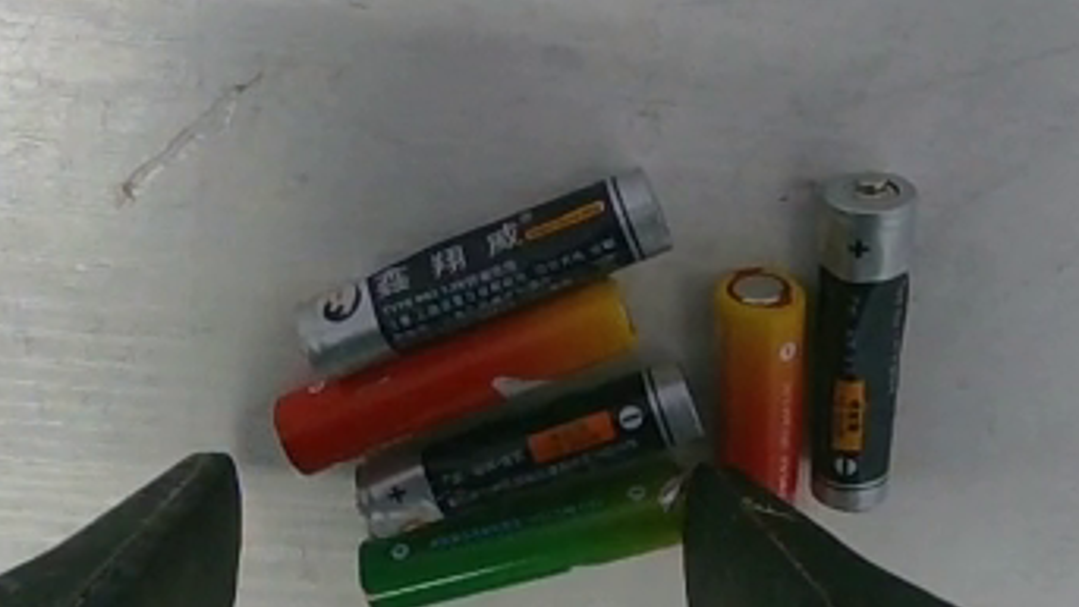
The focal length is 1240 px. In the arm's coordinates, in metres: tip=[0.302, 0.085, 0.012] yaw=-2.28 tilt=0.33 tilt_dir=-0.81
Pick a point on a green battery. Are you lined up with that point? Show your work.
Green battery: pixel (608, 517)
Spot straight below the gripper: (456, 488)
Offset right in the picture ≈ 0.018 m
Offset up in the picture ≈ -0.004 m
Picture right, in the arm's axes = (cos(yaw), sin(yaw)) = (cos(-2.28), sin(-2.28)) = (-0.651, -0.759)
Picture up, in the arm's axes = (-sin(yaw), cos(yaw)) = (0.759, -0.651)
Move = offset right · picture right + offset up · picture up = 0.018 · (-0.651, -0.759) + (-0.004) · (0.759, -0.651) = (-0.015, -0.011) m
Goal = tip + move = (0.302, 0.085) + (-0.015, -0.011) = (0.287, 0.074) m
Length of the move = √((-0.015)² + (-0.011)²) = 0.019 m
Lined up (within 0.02 m)? 0.019 < 0.02, so yes
